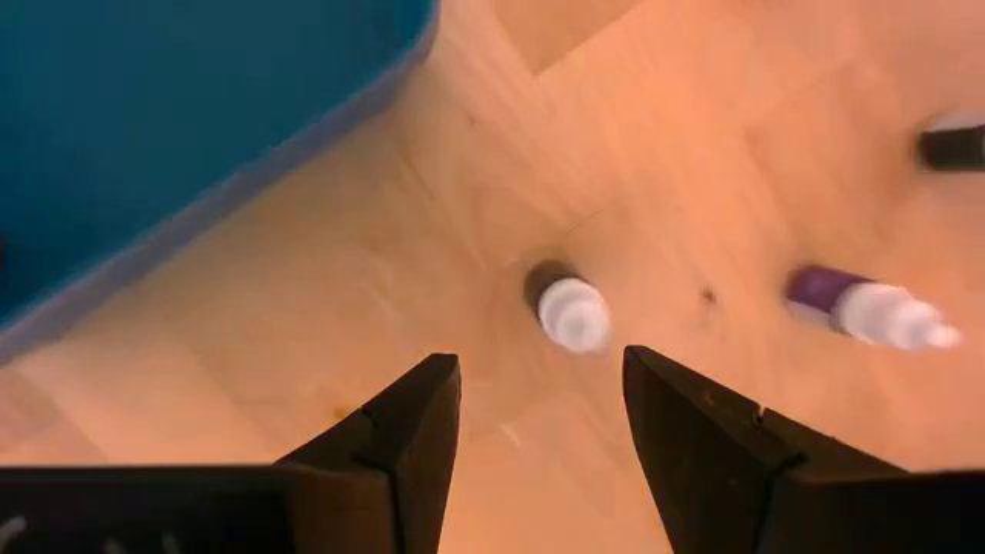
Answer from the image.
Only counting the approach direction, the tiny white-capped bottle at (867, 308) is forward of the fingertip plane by 32 millimetres.
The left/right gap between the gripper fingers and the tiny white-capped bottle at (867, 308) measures 95 millimetres to the right.
